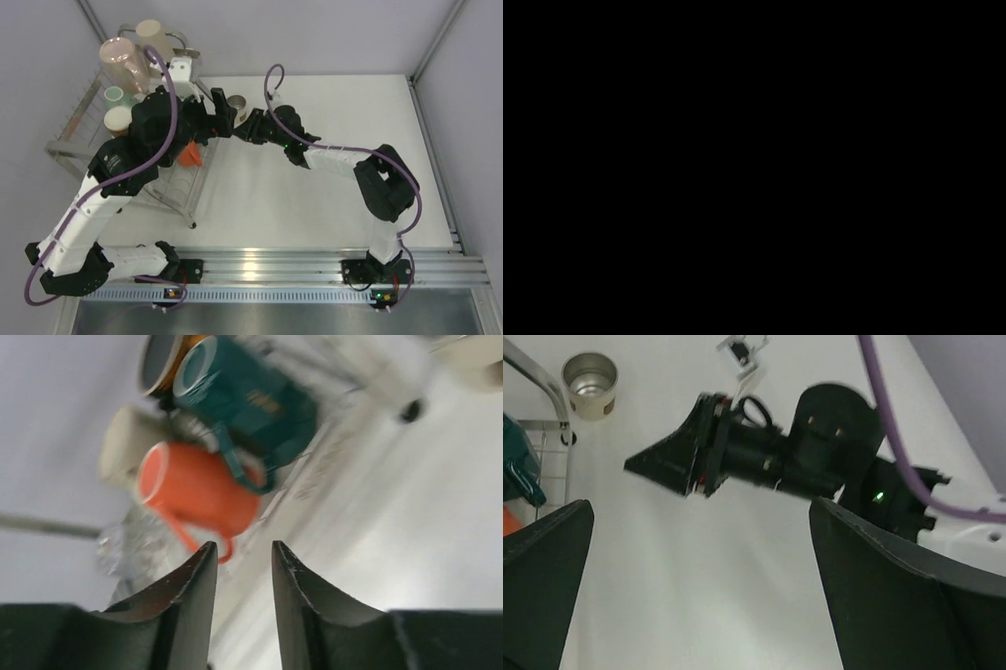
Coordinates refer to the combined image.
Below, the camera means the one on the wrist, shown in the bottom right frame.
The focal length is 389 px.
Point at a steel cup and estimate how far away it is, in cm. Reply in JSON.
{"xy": [590, 385], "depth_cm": 59.9}
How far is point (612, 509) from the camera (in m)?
0.558
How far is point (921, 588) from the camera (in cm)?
7.4
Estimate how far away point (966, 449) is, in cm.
73.4
